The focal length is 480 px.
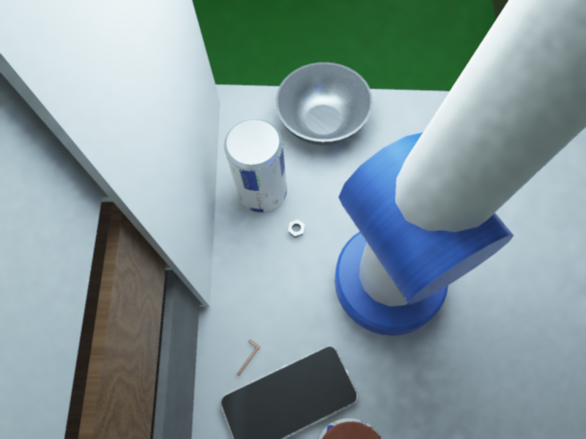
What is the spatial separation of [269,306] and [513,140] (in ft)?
1.233

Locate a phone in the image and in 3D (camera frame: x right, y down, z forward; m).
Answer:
(290, 397), at (-0.003, 0.197, 0.527)

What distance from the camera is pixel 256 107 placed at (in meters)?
0.697

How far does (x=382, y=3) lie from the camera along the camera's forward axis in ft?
5.643

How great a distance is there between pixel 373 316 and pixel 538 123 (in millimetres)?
324

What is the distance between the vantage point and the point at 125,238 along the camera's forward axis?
1.130ft

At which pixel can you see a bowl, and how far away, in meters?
(324,103), 0.690 meters

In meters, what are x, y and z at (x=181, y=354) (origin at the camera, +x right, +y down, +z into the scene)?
(-0.114, 0.138, 0.485)

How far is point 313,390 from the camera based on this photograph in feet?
1.736

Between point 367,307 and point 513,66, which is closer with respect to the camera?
point 513,66

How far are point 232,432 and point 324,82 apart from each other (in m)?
0.473

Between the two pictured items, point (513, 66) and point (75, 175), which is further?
point (75, 175)

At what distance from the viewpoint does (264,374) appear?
0.546m

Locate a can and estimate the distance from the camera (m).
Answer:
(257,164), 0.518 m

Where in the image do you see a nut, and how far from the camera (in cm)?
(296, 233), 60.3 cm

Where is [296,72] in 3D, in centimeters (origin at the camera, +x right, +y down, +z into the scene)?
(0.5, -20.5, 66.3)

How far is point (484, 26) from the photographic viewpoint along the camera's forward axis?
5.442 ft

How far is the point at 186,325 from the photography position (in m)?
0.509

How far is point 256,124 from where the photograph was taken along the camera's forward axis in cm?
53.8

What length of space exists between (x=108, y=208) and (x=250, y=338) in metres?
0.222
